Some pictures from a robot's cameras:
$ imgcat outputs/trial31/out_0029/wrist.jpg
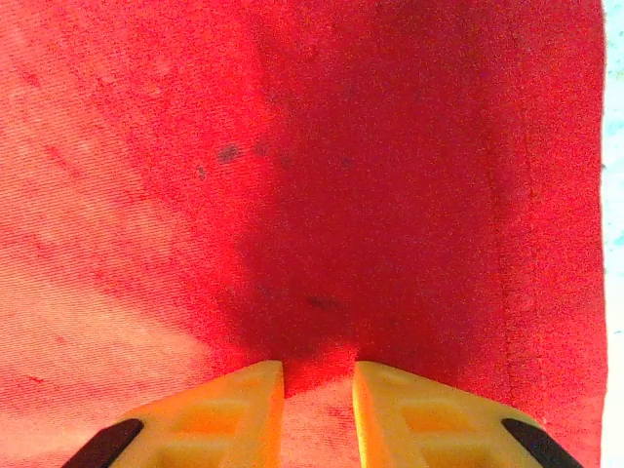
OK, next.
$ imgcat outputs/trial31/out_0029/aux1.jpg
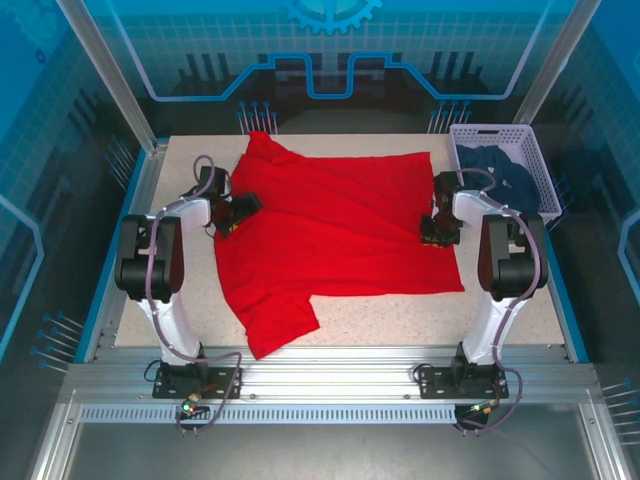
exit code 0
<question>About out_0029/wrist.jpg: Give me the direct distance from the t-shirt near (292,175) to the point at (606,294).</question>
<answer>67 millimeters.</answer>
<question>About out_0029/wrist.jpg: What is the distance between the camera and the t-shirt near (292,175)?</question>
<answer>73 millimeters.</answer>
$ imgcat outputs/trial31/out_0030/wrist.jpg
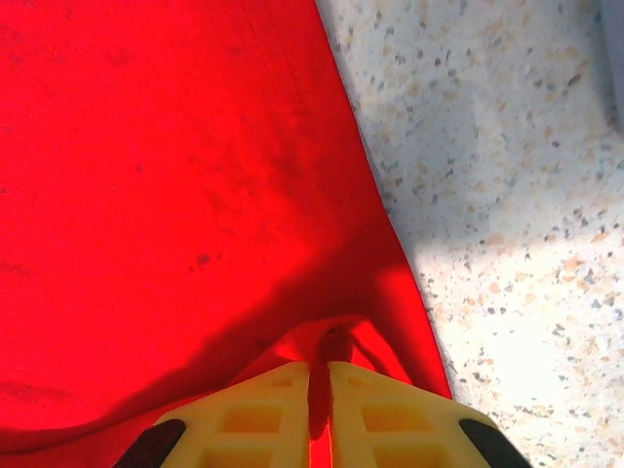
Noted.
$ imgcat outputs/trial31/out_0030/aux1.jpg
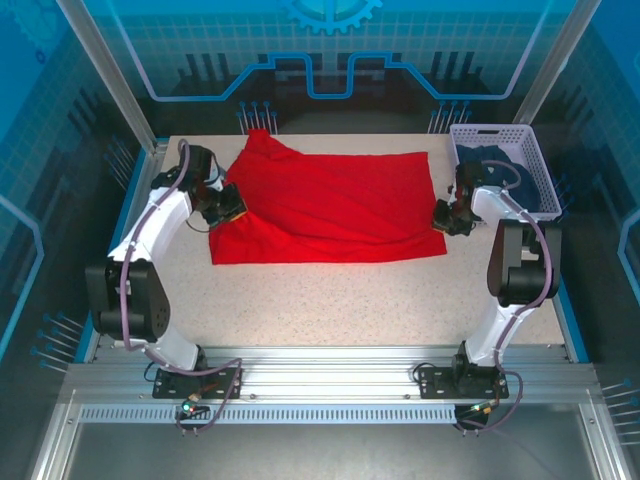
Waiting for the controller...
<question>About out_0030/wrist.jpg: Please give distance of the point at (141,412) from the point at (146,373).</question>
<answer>20 millimeters.</answer>
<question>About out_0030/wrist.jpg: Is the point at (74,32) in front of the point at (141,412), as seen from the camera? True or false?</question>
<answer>True.</answer>
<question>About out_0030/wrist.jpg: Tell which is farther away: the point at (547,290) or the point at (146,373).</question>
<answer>The point at (146,373).</answer>
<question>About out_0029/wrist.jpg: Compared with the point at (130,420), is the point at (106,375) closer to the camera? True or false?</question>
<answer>False.</answer>
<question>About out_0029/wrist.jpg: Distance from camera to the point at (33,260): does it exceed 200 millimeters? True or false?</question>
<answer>False.</answer>
